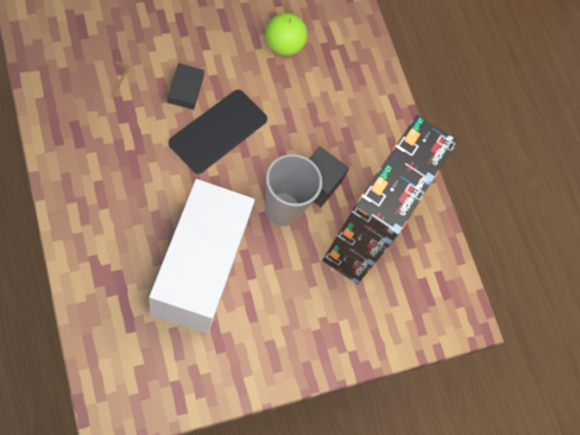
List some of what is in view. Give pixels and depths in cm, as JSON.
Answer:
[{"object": "phone", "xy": [217, 131], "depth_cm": 119.0}, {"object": "box", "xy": [389, 199], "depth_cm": 96.4}, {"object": "cup", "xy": [291, 187], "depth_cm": 115.6}]

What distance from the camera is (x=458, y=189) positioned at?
7.176 feet

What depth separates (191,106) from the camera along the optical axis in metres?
1.197

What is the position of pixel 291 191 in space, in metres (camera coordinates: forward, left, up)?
(1.163, -0.002, 0.039)

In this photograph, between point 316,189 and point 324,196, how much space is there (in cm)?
5.7

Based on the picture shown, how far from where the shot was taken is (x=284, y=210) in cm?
108.2

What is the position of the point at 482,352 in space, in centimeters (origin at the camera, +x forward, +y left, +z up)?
(202.0, -49.7, -35.0)

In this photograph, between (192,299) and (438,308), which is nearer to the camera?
(192,299)

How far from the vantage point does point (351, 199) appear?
3.912 ft

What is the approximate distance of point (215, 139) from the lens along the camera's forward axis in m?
1.184

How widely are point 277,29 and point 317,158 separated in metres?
0.224

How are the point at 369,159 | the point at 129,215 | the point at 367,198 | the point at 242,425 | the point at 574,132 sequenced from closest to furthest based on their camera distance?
the point at 367,198
the point at 129,215
the point at 369,159
the point at 242,425
the point at 574,132

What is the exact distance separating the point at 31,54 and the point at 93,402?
0.530m

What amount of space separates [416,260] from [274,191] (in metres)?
0.236

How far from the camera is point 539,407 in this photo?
198.9 cm

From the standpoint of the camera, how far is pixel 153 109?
1196 millimetres

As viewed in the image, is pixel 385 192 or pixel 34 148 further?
pixel 34 148

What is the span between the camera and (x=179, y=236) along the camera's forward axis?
103.4 centimetres
